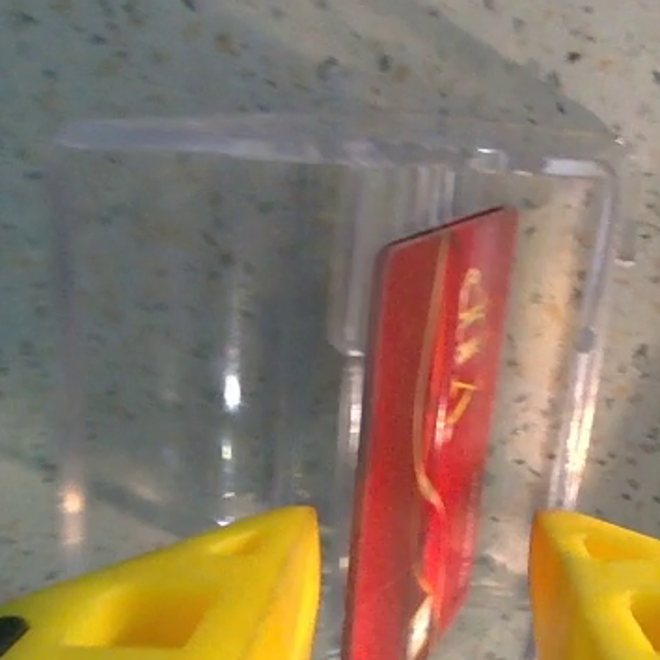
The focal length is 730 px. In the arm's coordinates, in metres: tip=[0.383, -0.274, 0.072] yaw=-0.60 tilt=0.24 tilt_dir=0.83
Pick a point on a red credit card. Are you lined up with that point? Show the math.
Red credit card: pixel (427, 433)
Going straight down, the gripper lands at: (420, 481)
Offset right in the image ~ 0.001 m
Offset up in the image ~ 0.006 m
Image right, in the arm's axes = (cos(yaw), sin(yaw)) = (cos(-0.60), sin(-0.60)) = (0.825, -0.565)
Image up, in the arm's axes = (-sin(yaw), cos(yaw)) = (0.565, 0.825)
Move = offset right * image right + offset up * image up = 0.001 * (0.825, -0.565) + 0.006 * (0.565, 0.825) = (0.004, 0.004) m
Target = tip + move = (0.383, -0.274) + (0.004, 0.004) = (0.387, -0.270) m
Length of the move = sqrt(0.004**2 + 0.004**2) = 0.006 m
Lined up (within 0.02 m)? 0.006 < 0.02, so yes
